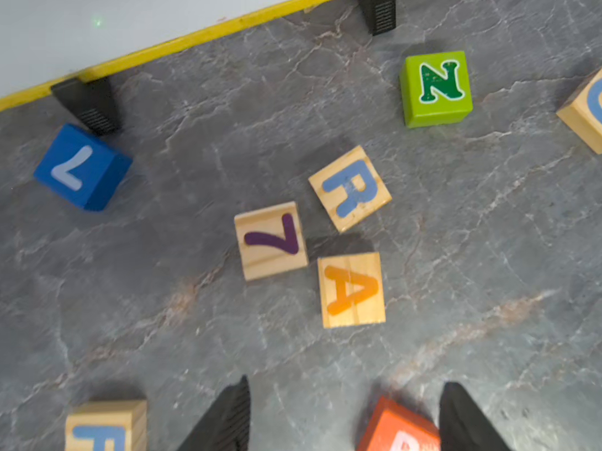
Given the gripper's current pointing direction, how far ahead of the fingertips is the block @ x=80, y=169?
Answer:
0.099 m
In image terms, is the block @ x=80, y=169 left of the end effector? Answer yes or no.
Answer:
yes
